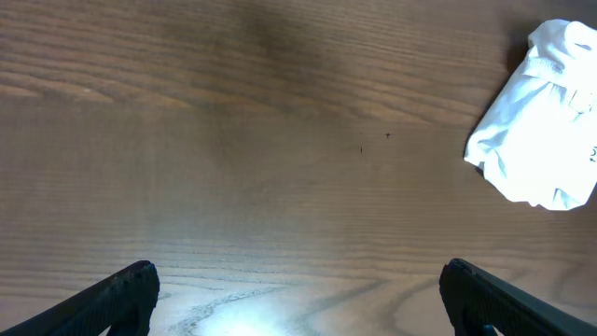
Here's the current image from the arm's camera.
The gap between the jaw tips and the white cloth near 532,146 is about 40.2 cm.
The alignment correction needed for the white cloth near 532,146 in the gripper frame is 28.6 cm right and 6.6 cm down.
